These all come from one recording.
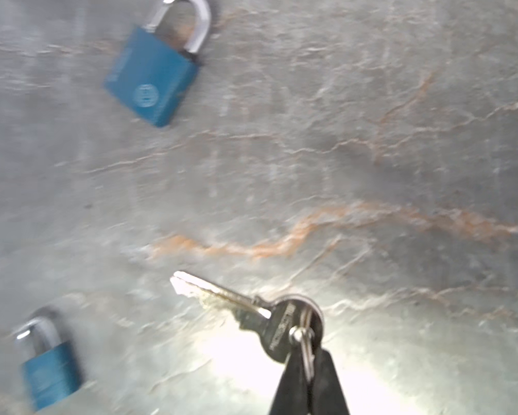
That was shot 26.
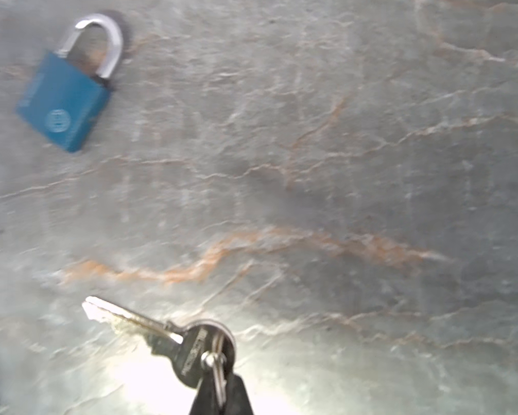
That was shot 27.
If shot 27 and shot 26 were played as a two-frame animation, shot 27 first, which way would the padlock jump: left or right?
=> Right
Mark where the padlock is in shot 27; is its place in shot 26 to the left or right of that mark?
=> Right
